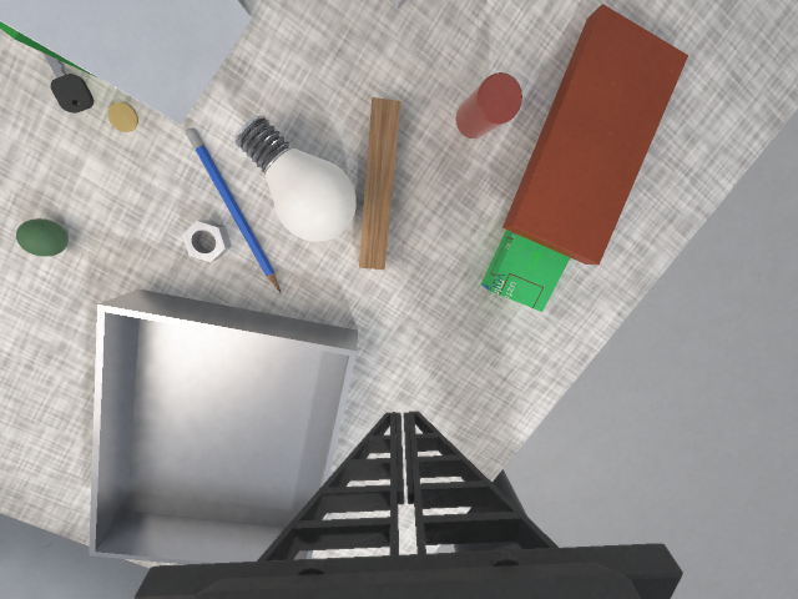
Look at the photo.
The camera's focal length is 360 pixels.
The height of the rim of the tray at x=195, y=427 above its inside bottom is 38 millimeters.
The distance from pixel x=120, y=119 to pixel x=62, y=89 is 35 millimeters.
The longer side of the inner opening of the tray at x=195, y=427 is 196 millimeters.
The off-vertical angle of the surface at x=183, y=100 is 22 degrees.
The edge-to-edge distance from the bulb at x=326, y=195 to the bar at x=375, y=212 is 7 millimeters.
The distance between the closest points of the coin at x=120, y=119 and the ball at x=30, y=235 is 76 millimeters.
